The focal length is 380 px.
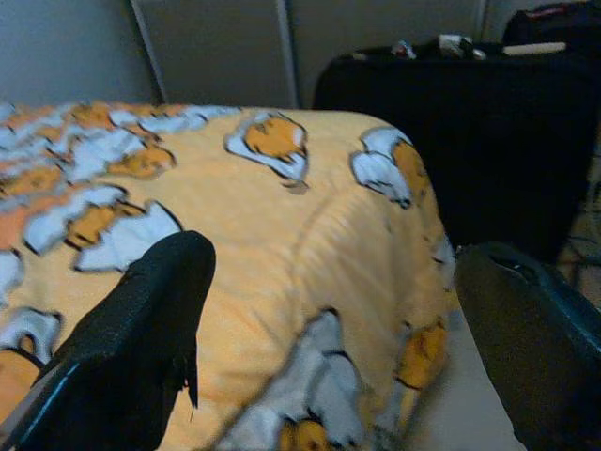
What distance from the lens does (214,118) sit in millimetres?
723

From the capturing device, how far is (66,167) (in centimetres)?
62.2

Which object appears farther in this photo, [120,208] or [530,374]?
[120,208]

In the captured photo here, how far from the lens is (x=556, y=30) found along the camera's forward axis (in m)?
0.959

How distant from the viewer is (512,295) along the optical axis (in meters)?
0.077

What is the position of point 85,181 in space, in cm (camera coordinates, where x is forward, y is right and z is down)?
(56.3, -31.7, -6.6)

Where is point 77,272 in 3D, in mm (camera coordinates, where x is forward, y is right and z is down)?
(395, -231, 47)

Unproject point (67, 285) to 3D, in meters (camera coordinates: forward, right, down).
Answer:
(0.382, -0.234, 0.057)

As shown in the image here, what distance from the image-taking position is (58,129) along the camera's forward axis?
2.629 ft

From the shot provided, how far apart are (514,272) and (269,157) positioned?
0.504 meters

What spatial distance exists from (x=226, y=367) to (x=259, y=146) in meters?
0.378

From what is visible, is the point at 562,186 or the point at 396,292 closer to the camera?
the point at 396,292

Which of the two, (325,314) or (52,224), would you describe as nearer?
(325,314)

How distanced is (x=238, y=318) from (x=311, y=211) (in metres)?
0.170

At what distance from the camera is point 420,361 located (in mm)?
645

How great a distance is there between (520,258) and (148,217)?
1.468 ft

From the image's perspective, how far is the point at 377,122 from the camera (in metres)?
0.665

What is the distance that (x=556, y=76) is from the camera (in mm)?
848

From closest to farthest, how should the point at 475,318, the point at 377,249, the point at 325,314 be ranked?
the point at 475,318 < the point at 325,314 < the point at 377,249

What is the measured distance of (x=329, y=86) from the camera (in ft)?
3.520

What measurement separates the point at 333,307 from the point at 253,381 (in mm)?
114

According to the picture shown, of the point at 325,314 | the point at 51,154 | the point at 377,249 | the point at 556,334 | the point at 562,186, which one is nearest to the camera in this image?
the point at 556,334
